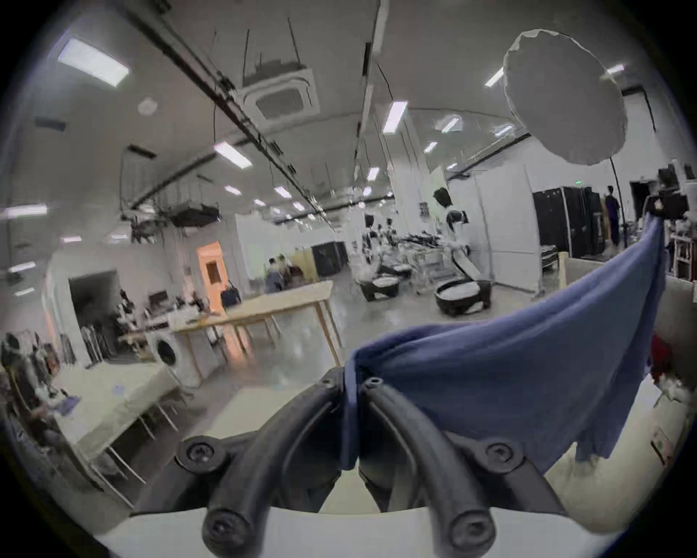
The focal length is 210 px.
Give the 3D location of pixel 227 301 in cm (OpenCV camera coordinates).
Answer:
(-137.7, 24.7, 207.3)

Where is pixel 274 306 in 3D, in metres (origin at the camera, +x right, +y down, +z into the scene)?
(-0.642, 0.228, 1.719)

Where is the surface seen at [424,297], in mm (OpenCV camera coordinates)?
(1278, 292, 3301)

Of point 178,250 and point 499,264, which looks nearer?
point 499,264

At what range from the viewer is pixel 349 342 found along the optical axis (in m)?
2.48

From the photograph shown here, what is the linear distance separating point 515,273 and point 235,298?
147.77 inches

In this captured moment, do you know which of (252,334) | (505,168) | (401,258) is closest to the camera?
(505,168)

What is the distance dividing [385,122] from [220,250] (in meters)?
6.36

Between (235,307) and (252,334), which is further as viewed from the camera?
(252,334)

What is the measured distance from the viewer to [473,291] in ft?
7.02

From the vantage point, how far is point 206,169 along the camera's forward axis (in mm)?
5580

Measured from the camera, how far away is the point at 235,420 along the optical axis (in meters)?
0.73

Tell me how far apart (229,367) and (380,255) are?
9.849 ft

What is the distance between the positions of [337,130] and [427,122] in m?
3.24

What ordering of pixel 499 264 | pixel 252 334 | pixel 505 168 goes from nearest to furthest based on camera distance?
pixel 505 168 → pixel 499 264 → pixel 252 334

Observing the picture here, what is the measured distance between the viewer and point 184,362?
67.29 inches

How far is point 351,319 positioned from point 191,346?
2315 millimetres

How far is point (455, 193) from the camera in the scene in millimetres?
3275

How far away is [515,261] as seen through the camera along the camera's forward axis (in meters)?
2.31

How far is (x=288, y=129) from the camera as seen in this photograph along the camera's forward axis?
507.1 cm

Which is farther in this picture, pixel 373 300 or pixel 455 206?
pixel 373 300

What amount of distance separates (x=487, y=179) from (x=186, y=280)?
8.74 m

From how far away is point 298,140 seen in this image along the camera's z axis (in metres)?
5.86
